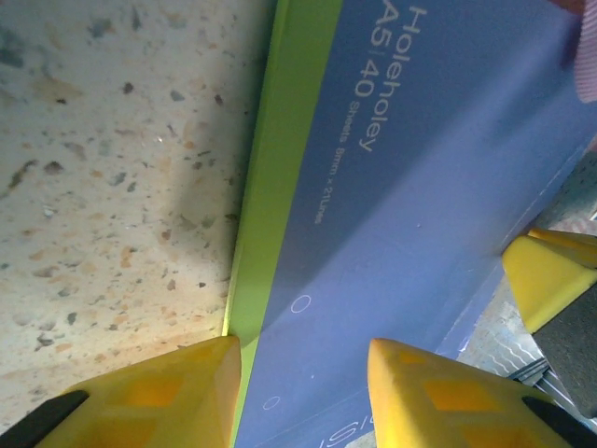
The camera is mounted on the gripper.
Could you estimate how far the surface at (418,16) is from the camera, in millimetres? Roughly 65 millimetres
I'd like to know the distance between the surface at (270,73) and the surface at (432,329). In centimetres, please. Roughly 15.0 centimetres
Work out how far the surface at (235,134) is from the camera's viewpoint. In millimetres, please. Roughly 65 millimetres
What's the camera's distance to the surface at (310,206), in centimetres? Roughly 7.9 centimetres
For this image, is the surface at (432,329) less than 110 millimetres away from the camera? No
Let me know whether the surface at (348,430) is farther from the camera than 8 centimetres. Yes
